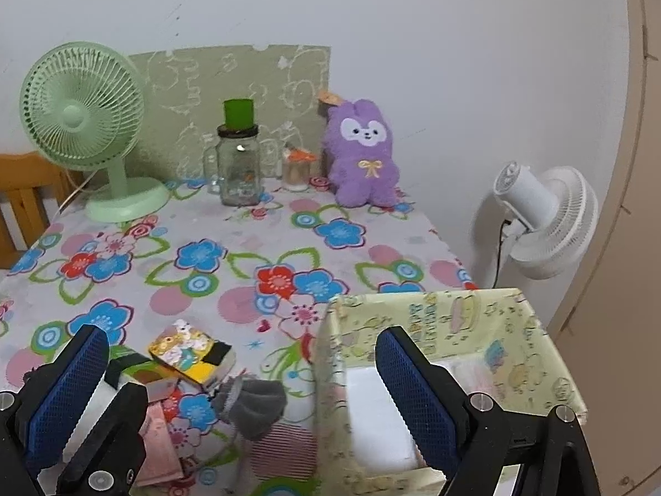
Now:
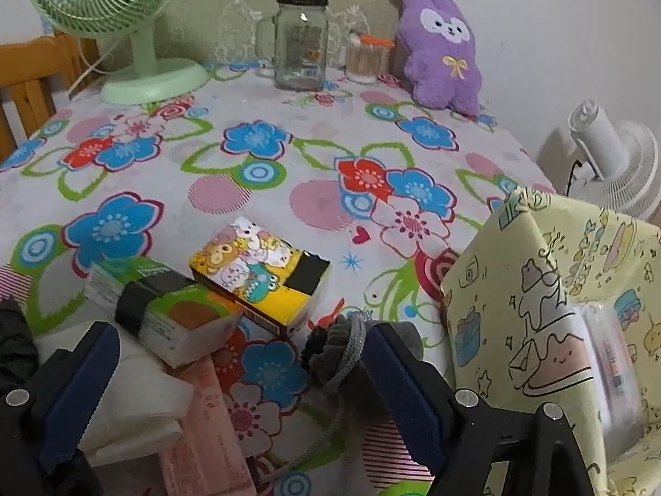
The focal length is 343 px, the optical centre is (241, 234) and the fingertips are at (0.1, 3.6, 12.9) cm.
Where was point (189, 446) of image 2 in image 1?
[144, 450]
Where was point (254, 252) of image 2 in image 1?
[186, 341]
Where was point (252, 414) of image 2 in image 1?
[184, 434]
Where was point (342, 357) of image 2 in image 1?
[226, 399]
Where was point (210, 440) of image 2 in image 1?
[157, 447]
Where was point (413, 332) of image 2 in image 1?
[278, 388]
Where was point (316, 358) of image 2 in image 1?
[214, 400]
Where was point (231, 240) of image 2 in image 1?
[173, 334]
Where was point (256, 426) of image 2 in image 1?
[186, 441]
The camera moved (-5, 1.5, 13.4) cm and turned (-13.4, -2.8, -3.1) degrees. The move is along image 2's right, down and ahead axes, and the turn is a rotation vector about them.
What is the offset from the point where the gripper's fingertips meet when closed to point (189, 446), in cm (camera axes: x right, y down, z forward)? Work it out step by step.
In image 1: (144, 450)
Lens distortion: too large to triangulate
Depth ≈ 13.8 cm
Right of the camera ≈ -2.5 cm
Down from the camera ≈ 10.1 cm
Offset = (right, down, depth) − fingertips = (-2.5, 10.1, 13.8) − (0.1, 3.6, 12.9) = (-2.6, 6.5, 0.9) cm
Would the fingertips close on that exact spot? no
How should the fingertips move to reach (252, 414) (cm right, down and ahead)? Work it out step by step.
In image 1: (184, 434)
Lens distortion: too large to triangulate
Depth ≈ 15.9 cm
Right of the camera ≈ 0.6 cm
Down from the camera ≈ 9.3 cm
Offset = (right, down, depth) − fingertips = (0.6, 9.3, 15.9) − (0.1, 3.6, 12.9) = (0.5, 5.7, 3.0) cm
Would the fingertips close on that exact spot? no
